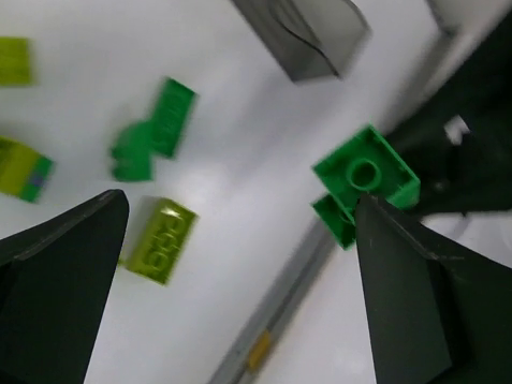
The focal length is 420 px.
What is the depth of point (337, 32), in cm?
46.9
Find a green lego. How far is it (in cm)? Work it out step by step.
Location: (155, 259)
Edge pixels: (145, 275), (181, 205)
Size in the image = sqrt((181 - 145)^2 + (275 - 205)^2) = 79 px
Physical size ≈ 6.2 cm
Depth = focal length * physical size / size in the image = 420 * 6.2 / 79 = 33.0 cm
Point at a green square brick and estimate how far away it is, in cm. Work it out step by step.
Location: (4, 56)
Edge pixels: (4, 37), (7, 85)
Size in the image = sqrt((7 - 4)^2 + (85 - 37)^2) = 48 px
Physical size ≈ 3.2 cm
Depth = focal length * physical size / size in the image = 420 * 3.2 / 48 = 28.0 cm
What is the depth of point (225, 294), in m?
0.40
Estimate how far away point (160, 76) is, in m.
0.36
